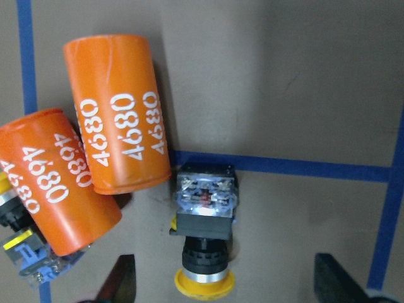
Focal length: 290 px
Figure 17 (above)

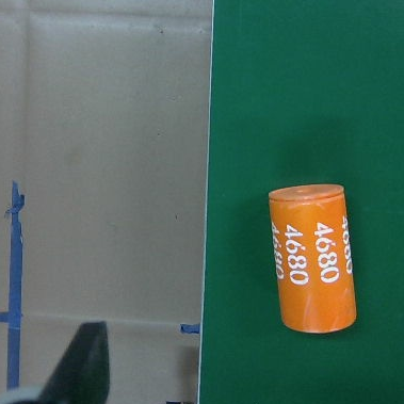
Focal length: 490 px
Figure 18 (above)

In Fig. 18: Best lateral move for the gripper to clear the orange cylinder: left.
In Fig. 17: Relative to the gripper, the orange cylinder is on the left.
